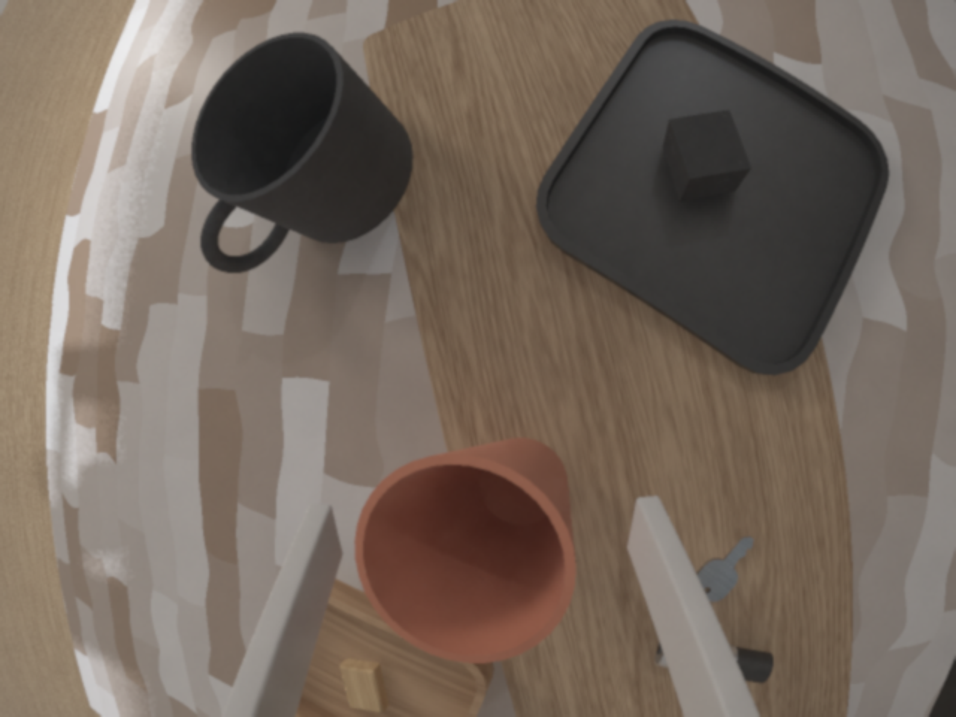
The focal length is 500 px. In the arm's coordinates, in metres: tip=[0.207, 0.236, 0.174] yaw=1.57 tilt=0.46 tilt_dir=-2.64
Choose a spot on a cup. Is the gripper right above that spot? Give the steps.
Cup: pixel (471, 550)
Spot straight below the gripper: (543, 453)
Offset right in the picture ≈ -0.027 m
Offset up in the picture ≈ -0.037 m
Picture right, in the arm's axes = (cos(yaw), sin(yaw)) = (cos(1.57), sin(1.57)) = (0.001, 1.000)
Picture up, in the arm's axes = (-sin(yaw), cos(yaw)) = (-1.000, 0.001)
Move = offset right × picture right + offset up × picture up = -0.027 × (0.001, 1.000) + (-0.037) × (-1.000, 0.001) = (0.037, -0.027) m
Target = tip + move = (0.207, 0.236) + (0.037, -0.027) = (0.244, 0.209) m
Distance to move = √(0.037² + (-0.027)²) = 0.046 m
Lined up (within 0.02 m)? 0.046 ≥ 0.02, so no
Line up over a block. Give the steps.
Block: pixel (705, 154)
Spot straight below the gripper: (543, 453)
Offset right in the picture ≈ 0.085 m
Offset up in the picture ≈ 0.136 m
Picture right, in the arm's axes = (cos(yaw), sin(yaw)) = (cos(1.57), sin(1.57)) = (0.001, 1.000)
Picture up, in the arm's axes = (-sin(yaw), cos(yaw)) = (-1.000, 0.001)
Move = offset right × picture right + offset up × picture up = 0.085 × (0.001, 1.000) + 0.136 × (-1.000, 0.001) = (-0.136, 0.085) m
Target = tip + move = (0.207, 0.236) + (-0.136, 0.085) = (0.071, 0.321) m
Distance to move = √((-0.136)² + 0.085²) = 0.160 m
Already lined up (within 0.02 m)? 0.160 ≥ 0.02, so no
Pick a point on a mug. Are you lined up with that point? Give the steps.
Mug: pixel (277, 132)
Spot straight below the gripper: (543, 453)
Offset right in the picture ≈ -0.147 m
Offset up in the picture ≈ 0.188 m
Picture right, in the arm's axes = (cos(yaw), sin(yaw)) = (cos(1.57), sin(1.57)) = (0.001, 1.000)
Picture up, in the arm's axes = (-sin(yaw), cos(yaw)) = (-1.000, 0.001)
Move = offset right × picture right + offset up × picture up = -0.147 × (0.001, 1.000) + 0.188 × (-1.000, 0.001) = (-0.188, -0.147) m
Target = tip + move = (0.207, 0.236) + (-0.188, -0.147) = (0.019, 0.089) m
Distance to move = √((-0.188)² + (-0.147)²) = 0.239 m
Lined up (within 0.02 m)? 0.239 ≥ 0.02, so no
